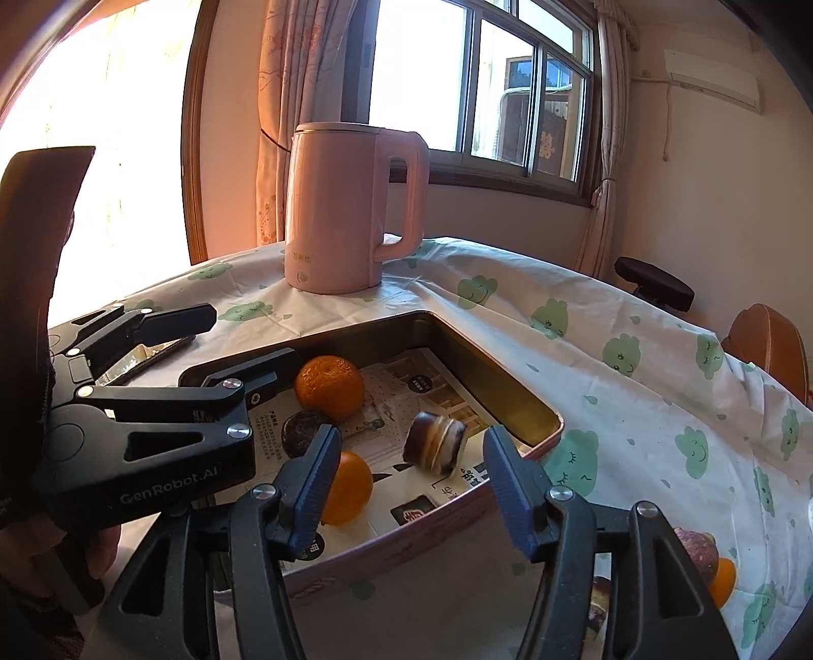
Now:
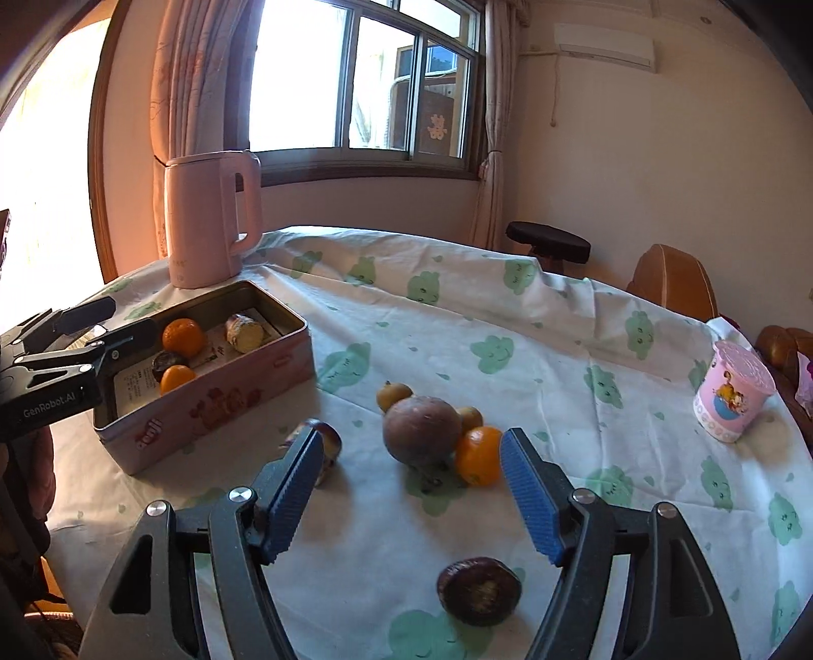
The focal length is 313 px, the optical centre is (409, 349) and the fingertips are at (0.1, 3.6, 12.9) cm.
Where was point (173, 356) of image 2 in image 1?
[320, 421]
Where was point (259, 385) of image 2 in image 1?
[490, 503]
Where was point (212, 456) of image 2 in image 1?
[411, 609]
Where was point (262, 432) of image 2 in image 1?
[488, 572]
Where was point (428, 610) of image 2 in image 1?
out of view
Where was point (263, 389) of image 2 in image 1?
[490, 507]
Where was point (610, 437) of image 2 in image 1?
[770, 551]
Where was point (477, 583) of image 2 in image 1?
out of view
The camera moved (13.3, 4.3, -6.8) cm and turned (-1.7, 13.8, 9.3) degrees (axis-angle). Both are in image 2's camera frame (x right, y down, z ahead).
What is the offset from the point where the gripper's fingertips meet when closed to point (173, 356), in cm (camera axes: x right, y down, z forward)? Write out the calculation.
Same point in image 1: (320, 421)
Lens distortion: large, but it mostly cancels out here
With the camera's turn undone = (320, 421) rotated by (1.7, -13.8, -9.3) degrees = (246, 439)
Parallax in y = 439 − 356 = 83 px
Pixels from centre = 439 − 349 = 90 px
Depth = (focal length × move down − pixels from centre × move ahead) / parallax = (313 × 4.3 − 90 × (-6.8)) / 83 = (1345.9 − (-612)) / 83 = 1957.9 / 83 = 23.6 cm
Right of the camera ≈ -22.6 cm
Down from the camera ≈ 0.7 cm
From the fingertips = (right, down, depth) − fingertips = (-22.6, 0.7, 23.6) − (0.1, 3.6, 12.9) = (-22.7, -2.9, 10.7) cm
Between the fingers? no
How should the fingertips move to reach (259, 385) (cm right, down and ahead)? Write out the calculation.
Same point in image 1: (490, 503)
Lens distortion: too large to triangulate
Depth by eye ≈ 21.9 cm
Right of the camera ≈ -11.5 cm
Down from the camera ≈ 2.7 cm
From the fingertips = (right, down, depth) − fingertips = (-11.5, 2.7, 21.9) − (0.1, 3.6, 12.9) = (-11.6, -0.9, 9.0) cm
Between the fingers? no
